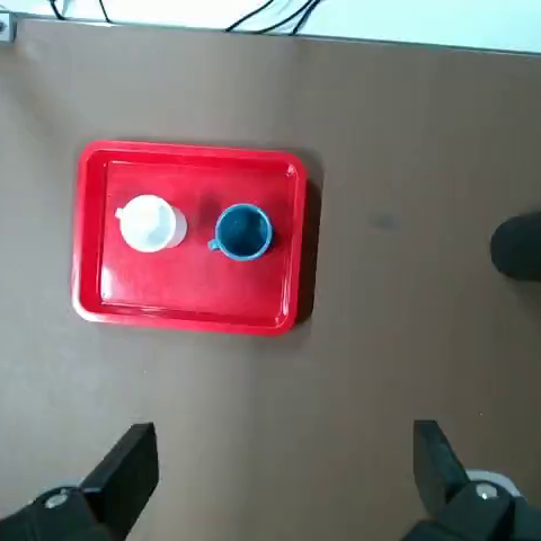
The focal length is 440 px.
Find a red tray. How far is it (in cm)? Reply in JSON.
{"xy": [187, 286], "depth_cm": 66.0}
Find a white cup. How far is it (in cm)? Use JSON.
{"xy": [154, 225], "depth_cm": 58.7}
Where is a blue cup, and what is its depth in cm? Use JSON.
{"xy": [245, 231], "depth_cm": 64.9}
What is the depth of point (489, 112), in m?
0.635
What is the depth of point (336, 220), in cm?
64.9
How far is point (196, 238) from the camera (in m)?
0.657
